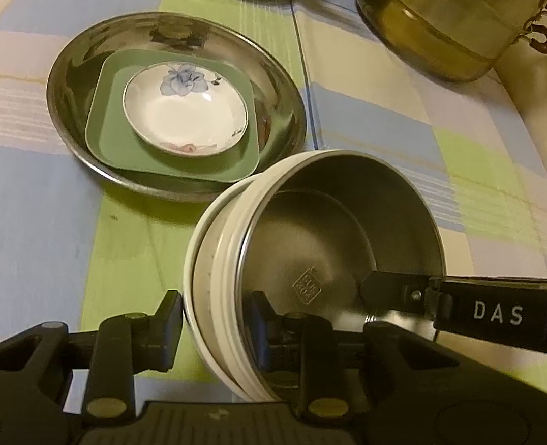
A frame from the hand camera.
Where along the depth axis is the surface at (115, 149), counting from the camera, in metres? 0.269 m
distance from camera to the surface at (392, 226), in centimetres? 18.4 cm
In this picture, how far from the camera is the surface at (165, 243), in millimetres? 255 mm
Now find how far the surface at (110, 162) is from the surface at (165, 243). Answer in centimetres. 7.5 cm
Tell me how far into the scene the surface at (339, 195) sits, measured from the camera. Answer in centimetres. 18.4 cm
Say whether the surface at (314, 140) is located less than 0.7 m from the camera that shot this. Yes
